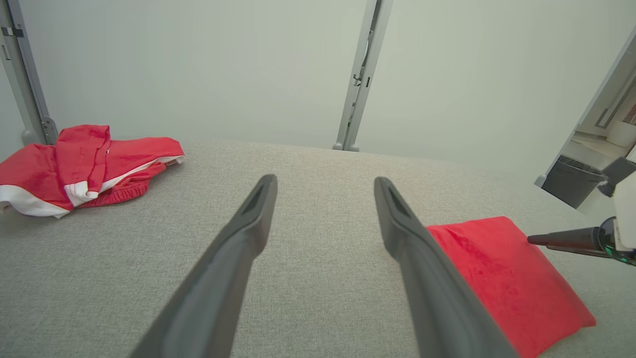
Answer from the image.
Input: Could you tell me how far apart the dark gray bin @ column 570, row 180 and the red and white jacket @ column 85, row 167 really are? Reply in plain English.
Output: About 1775mm, straight-line.
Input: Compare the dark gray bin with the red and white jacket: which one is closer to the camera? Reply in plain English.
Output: Closer: the red and white jacket
